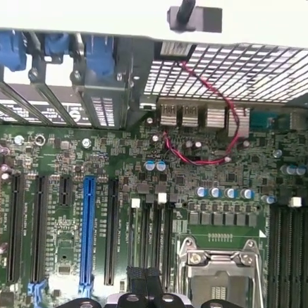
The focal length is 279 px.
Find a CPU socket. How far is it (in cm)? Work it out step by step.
Pixel: (223, 270)
Endpoints: (186, 281), (262, 277)
Span in the image = √((262 − 186)² + (281 − 277)²) = 76 px
True span ≈ 6.6 cm
Distance from the camera = focal length × true span ÷ span in the image = 279 × 6.6 ÷ 76 = 24.2 cm
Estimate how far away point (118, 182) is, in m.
0.239
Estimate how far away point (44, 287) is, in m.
0.238
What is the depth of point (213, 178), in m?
0.247
